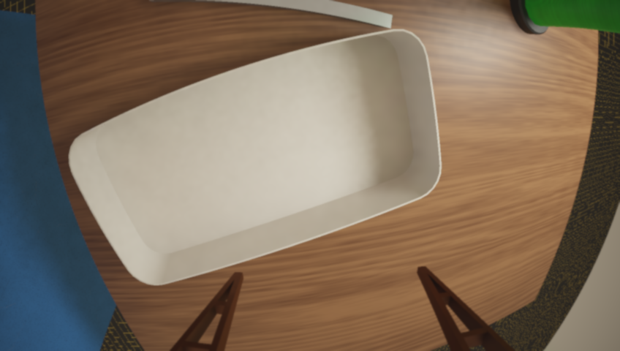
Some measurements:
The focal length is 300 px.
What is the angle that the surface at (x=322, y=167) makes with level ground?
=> 0 degrees
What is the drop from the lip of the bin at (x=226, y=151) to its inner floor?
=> 5.9 centimetres
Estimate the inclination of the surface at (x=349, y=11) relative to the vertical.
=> 90 degrees
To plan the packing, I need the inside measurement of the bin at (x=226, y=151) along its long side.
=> 35.6 centimetres
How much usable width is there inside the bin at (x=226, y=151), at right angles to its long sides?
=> 17.5 centimetres
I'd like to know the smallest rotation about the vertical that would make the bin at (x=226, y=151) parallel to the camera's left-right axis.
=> 15 degrees
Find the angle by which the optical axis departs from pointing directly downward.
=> 24 degrees
